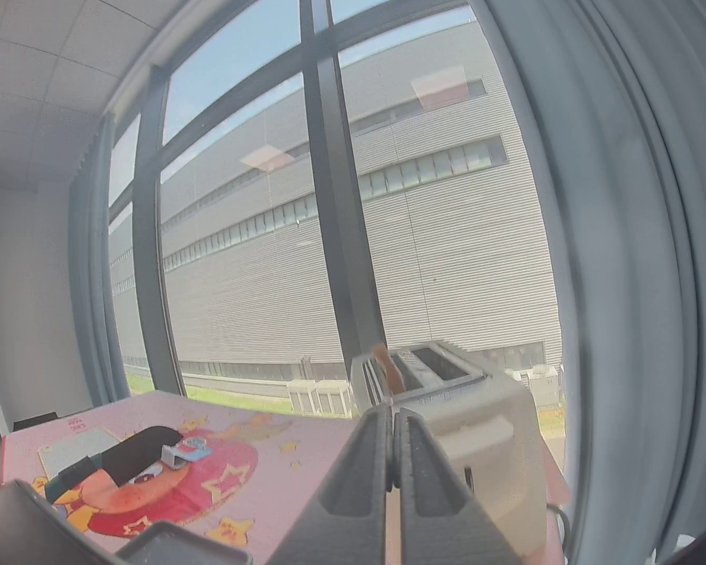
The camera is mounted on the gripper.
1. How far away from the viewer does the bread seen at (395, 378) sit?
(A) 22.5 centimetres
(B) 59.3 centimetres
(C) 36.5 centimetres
(A)
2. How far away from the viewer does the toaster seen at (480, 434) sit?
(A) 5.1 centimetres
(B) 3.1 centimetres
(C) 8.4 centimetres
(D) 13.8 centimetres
(D)
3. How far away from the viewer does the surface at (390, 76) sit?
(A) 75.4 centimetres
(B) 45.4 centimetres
(A)
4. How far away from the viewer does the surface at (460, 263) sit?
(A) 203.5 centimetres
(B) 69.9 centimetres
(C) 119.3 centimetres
(B)
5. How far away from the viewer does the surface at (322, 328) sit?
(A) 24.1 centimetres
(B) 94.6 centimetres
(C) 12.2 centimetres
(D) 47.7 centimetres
(B)
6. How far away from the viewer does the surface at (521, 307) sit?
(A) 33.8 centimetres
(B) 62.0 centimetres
(B)
